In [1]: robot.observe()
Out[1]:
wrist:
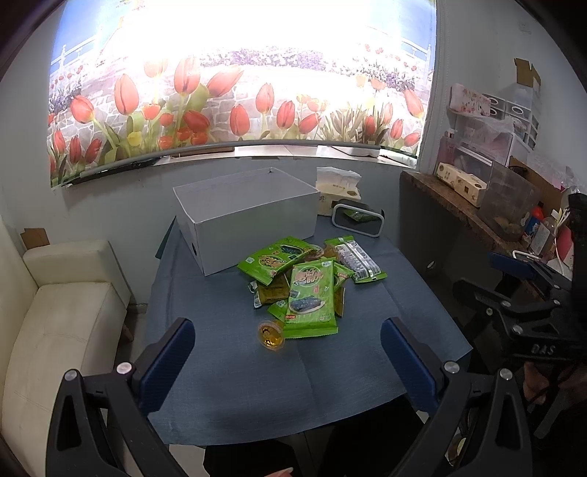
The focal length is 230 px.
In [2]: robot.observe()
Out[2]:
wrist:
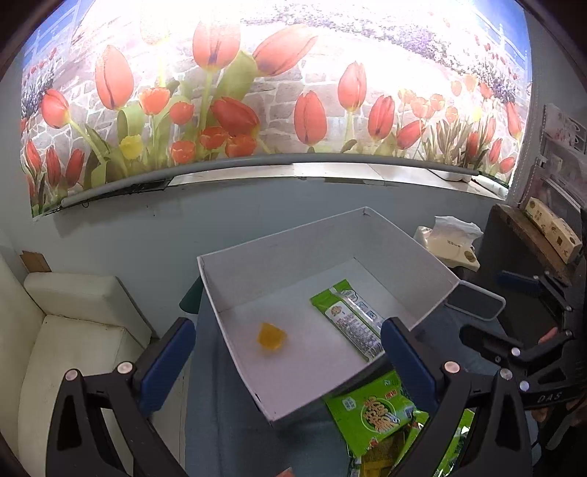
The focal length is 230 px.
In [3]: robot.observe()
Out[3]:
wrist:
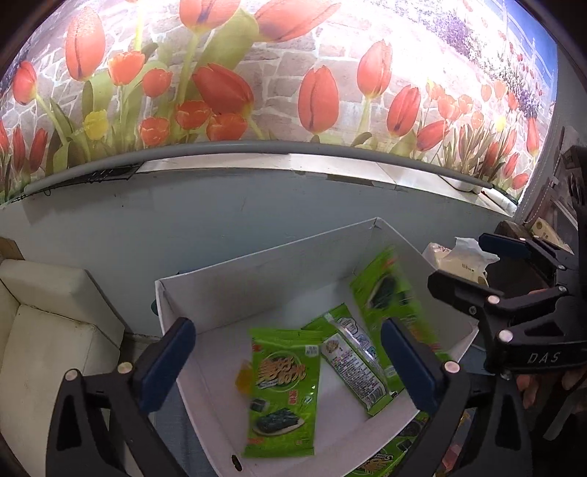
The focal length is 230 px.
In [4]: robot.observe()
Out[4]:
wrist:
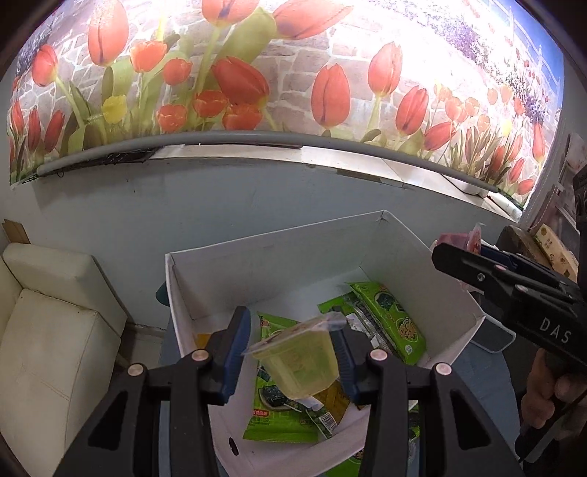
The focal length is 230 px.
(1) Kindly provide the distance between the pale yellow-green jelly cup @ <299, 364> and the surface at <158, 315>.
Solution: 754 mm
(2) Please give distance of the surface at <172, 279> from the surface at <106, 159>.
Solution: 326 mm
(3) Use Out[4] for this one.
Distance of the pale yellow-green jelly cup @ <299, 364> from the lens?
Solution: 91 mm
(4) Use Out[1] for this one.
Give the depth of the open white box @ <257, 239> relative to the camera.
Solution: 452 mm
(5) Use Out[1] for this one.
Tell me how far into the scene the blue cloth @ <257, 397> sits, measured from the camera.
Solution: 252 mm
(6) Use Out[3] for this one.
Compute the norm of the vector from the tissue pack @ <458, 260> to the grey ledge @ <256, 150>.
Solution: 359 mm
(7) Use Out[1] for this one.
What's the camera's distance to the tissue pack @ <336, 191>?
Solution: 607 mm
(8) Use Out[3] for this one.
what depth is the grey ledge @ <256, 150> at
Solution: 288 mm
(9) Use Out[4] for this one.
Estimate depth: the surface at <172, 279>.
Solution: 179 mm
